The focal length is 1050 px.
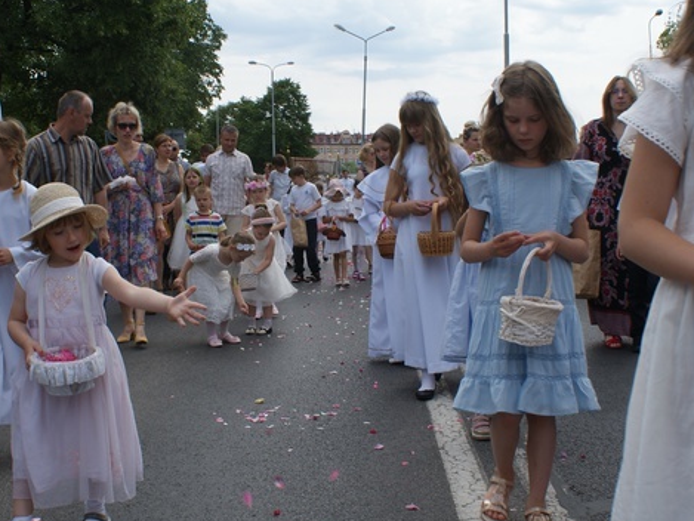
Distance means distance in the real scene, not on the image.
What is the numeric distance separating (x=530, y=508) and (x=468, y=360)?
701 millimetres

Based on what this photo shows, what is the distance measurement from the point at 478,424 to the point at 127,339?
5232 mm

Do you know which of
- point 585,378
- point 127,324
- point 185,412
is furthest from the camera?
point 127,324

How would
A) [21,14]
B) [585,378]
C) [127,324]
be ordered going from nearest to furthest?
1. [585,378]
2. [127,324]
3. [21,14]

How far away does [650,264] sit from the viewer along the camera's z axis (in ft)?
7.93

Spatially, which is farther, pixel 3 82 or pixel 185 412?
pixel 3 82

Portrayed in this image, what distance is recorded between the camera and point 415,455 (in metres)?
5.61

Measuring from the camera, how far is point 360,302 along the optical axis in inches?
562

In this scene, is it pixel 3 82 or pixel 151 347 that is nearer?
pixel 151 347

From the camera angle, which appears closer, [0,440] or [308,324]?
[0,440]

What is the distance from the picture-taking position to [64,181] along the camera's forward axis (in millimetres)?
7994

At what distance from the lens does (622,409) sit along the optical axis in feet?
21.3

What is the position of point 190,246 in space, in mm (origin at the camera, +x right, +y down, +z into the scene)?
(-1659, -149, 11117)

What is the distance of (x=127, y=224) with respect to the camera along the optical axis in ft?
35.9

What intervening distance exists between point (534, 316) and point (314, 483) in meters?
1.61

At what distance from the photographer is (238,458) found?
5688 mm

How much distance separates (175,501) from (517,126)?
233 centimetres

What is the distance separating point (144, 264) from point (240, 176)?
3226 mm

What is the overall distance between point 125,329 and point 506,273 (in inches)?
264

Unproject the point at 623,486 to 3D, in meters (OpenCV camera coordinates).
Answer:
(0.66, 0.54, 2.50)

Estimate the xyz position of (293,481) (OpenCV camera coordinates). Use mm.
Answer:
(-263, 1091, 5183)

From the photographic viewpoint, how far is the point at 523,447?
18.8 ft

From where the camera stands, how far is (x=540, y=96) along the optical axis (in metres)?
4.37
